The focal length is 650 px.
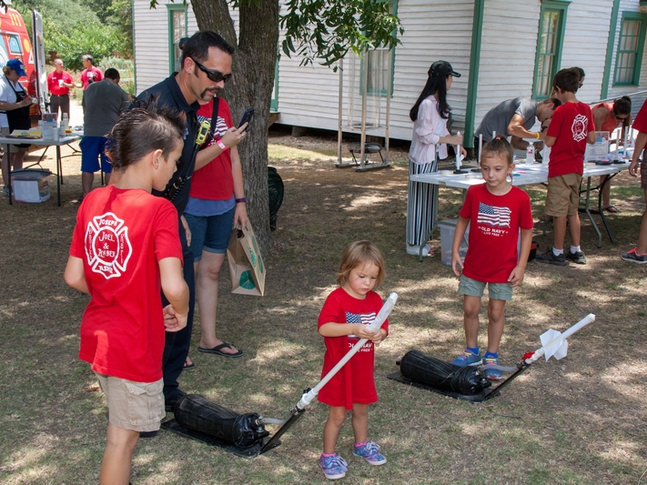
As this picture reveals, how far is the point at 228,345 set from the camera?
13.9 ft

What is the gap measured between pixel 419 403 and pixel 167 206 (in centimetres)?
209

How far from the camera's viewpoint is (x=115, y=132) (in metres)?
2.34

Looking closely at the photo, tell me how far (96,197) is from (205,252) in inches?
67.1

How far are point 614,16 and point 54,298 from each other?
14.4m

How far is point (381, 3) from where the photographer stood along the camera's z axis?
7192 millimetres

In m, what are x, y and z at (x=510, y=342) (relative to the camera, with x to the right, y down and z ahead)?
(1.31, 0.70, 4.61)

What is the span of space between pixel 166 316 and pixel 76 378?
5.97ft

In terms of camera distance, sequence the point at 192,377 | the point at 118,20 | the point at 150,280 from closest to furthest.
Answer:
the point at 150,280 < the point at 192,377 < the point at 118,20

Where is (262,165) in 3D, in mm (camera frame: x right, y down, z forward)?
(-579, -733, 6190)

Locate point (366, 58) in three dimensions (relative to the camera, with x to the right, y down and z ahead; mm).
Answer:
(807, -3473, 12368)

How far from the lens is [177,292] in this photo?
7.18ft

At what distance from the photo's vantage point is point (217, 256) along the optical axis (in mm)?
3958

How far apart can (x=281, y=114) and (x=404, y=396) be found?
12.9 metres

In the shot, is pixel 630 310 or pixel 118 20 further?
pixel 118 20

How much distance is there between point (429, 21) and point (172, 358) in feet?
34.8

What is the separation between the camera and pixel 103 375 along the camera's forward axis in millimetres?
2330

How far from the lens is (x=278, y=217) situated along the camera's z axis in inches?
315

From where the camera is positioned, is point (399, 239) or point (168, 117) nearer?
point (168, 117)

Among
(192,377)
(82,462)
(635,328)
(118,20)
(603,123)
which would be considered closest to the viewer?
(82,462)

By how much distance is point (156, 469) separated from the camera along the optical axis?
9.93ft

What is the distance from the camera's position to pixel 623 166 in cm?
710

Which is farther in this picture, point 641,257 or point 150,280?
point 641,257
